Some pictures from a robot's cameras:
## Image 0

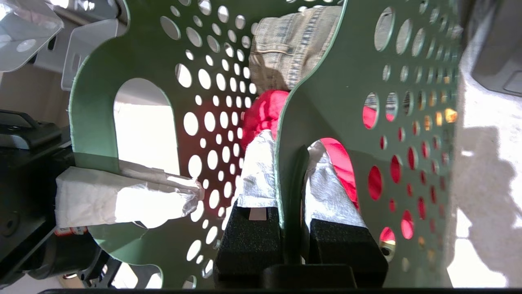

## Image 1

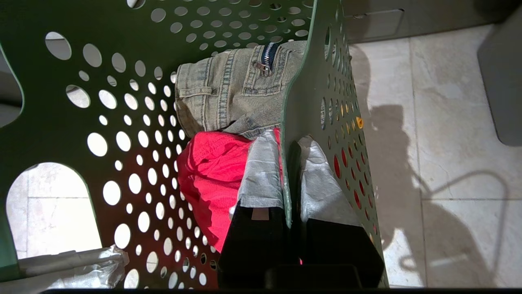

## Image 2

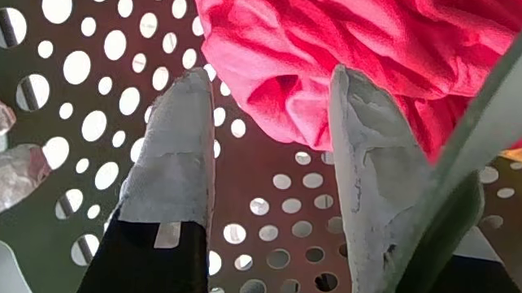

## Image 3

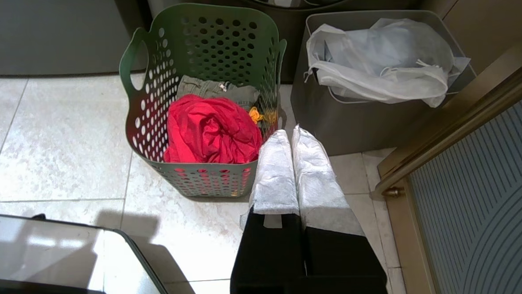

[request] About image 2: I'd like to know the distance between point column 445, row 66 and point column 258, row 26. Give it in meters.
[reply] 0.090 m
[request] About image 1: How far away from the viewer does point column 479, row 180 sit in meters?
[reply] 0.546 m
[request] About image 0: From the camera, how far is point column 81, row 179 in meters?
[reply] 0.145 m
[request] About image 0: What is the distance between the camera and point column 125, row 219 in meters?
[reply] 0.145 m
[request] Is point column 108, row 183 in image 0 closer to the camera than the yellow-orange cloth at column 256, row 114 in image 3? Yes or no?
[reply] Yes
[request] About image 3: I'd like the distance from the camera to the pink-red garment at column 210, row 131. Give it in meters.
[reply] 0.651 m
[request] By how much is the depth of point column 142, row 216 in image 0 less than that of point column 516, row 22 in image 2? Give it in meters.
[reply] 0.102 m
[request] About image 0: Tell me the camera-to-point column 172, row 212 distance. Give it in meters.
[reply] 0.153 m
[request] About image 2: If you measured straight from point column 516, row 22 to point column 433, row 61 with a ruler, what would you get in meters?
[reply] 0.045 m
